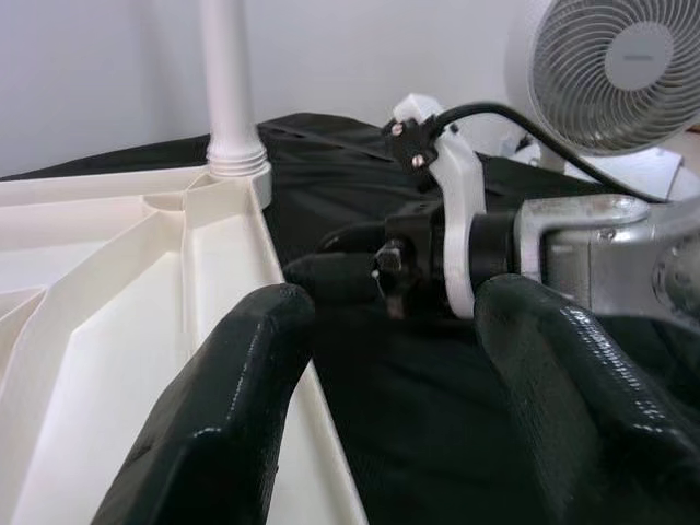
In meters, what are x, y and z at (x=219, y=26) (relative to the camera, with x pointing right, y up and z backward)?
(-0.108, 0.192, -0.347)

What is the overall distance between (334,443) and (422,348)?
92 millimetres

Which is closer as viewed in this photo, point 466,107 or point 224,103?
point 466,107

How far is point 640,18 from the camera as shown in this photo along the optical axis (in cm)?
51.1

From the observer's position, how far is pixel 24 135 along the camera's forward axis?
16.94 inches

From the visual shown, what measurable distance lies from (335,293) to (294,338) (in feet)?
0.518

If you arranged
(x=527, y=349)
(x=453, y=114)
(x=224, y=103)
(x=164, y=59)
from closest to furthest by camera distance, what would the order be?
(x=527, y=349) < (x=453, y=114) < (x=224, y=103) < (x=164, y=59)

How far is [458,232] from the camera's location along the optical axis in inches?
8.24

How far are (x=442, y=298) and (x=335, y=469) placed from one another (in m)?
0.102

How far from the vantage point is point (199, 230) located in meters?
0.326

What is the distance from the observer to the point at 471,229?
0.212m

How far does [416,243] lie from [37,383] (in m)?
0.192

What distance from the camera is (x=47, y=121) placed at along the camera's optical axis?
441 millimetres

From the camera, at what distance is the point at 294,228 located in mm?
372

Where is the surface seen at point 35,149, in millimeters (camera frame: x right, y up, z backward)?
(-326, 119, -441)

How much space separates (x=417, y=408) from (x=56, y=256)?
0.851 ft

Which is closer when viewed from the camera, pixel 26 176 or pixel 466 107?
pixel 466 107

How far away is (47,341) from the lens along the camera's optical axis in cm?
21.9

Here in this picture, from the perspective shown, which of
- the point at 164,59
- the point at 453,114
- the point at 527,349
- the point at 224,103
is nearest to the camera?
the point at 527,349

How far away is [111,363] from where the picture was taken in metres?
0.219

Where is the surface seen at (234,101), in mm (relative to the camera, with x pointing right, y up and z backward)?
(-99, 137, -363)

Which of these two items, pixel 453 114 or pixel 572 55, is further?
pixel 572 55

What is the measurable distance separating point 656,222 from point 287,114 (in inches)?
22.69
